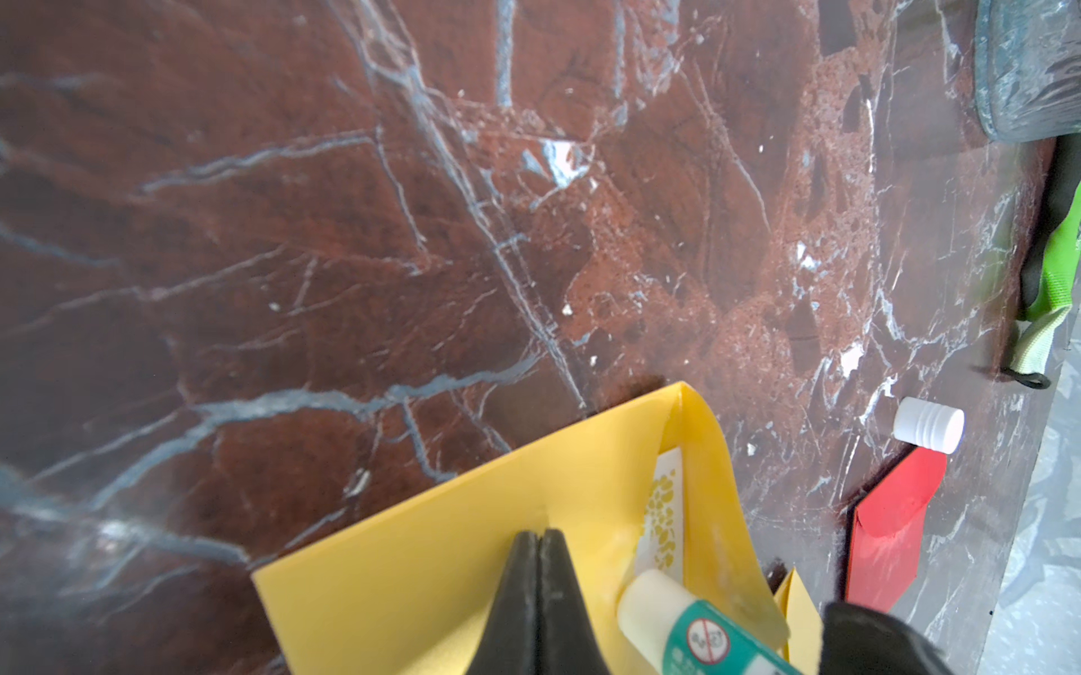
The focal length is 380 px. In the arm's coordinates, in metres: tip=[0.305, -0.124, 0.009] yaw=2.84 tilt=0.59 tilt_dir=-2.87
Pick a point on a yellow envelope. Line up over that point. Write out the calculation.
Yellow envelope: at (438, 573)
Where the gripper would land: (529, 538)
Gap right in the picture ≈ -0.024 m
Gap up in the picture ≈ 0.001 m
Picture right, in the arm's axes = (cos(yaw), sin(yaw)) = (cos(2.84), sin(2.84)) = (-0.955, 0.297)
Picture up, in the arm's axes = (-sin(yaw), cos(yaw)) = (-0.297, -0.955)
Move = gap right × picture right + gap up × picture up = -0.024 × (-0.955, 0.297) + 0.001 × (-0.297, -0.955) = (0.023, -0.008) m
Goal = tip + move = (0.305, -0.124) + (0.023, -0.008) = (0.328, -0.132) m
Length of the move = √(0.023² + (-0.008)²) = 0.024 m
Lined up to begin with (within 0.02 m)? 0.024 ≥ 0.02, so no
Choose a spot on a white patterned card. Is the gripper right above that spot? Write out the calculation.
White patterned card: at (663, 514)
Where the gripper would land: (529, 538)
Gap right in the picture ≈ 0.046 m
Gap up in the picture ≈ -0.008 m (measured parallel to the ground, though from here the point appears above the landing spot)
Picture right, in the arm's axes = (cos(yaw), sin(yaw)) = (cos(2.84), sin(2.84)) = (-0.955, 0.297)
Picture up, in the arm's axes = (-sin(yaw), cos(yaw)) = (-0.297, -0.955)
Move = gap right × picture right + gap up × picture up = 0.046 × (-0.955, 0.297) + (-0.008) × (-0.297, -0.955) = (-0.042, 0.021) m
Goal = tip + move = (0.305, -0.124) + (-0.042, 0.021) = (0.263, -0.103) m
Length of the move = √((-0.042)² + 0.021²) = 0.047 m
Lined up (within 0.02 m)? 0.047 ≥ 0.02, so no
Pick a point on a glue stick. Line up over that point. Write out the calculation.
Glue stick: at (691, 624)
Where the gripper would land: (529, 538)
Gap right in the picture ≈ 0.035 m
Gap up in the picture ≈ -0.022 m
Picture right, in the arm's axes = (cos(yaw), sin(yaw)) = (cos(2.84), sin(2.84)) = (-0.955, 0.297)
Picture up, in the arm's axes = (-sin(yaw), cos(yaw)) = (-0.297, -0.955)
Move = gap right × picture right + gap up × picture up = 0.035 × (-0.955, 0.297) + (-0.022) × (-0.297, -0.955) = (-0.027, 0.031) m
Goal = tip + move = (0.305, -0.124) + (-0.027, 0.031) = (0.278, -0.093) m
Length of the move = √((-0.027)² + 0.031²) = 0.041 m
Lined up to begin with (within 0.02 m)? 0.041 ≥ 0.02, so no
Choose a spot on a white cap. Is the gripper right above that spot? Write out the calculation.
White cap: at (929, 423)
Where the gripper would land: (529, 538)
Gap right in the picture ≈ 0.234 m
Gap up in the picture ≈ -0.012 m (measured parallel to the ground, though from here the point appears above the landing spot)
Picture right, in the arm's axes = (cos(yaw), sin(yaw)) = (cos(2.84), sin(2.84)) = (-0.955, 0.297)
Picture up, in the arm's axes = (-sin(yaw), cos(yaw)) = (-0.297, -0.955)
Move = gap right × picture right + gap up × picture up = 0.234 × (-0.955, 0.297) + (-0.012) × (-0.297, -0.955) = (-0.220, 0.081) m
Goal = tip + move = (0.305, -0.124) + (-0.220, 0.081) = (0.085, -0.043) m
Length of the move = √((-0.220)² + 0.081²) = 0.234 m
Lined up (within 0.02 m)? 0.234 ≥ 0.02, so no
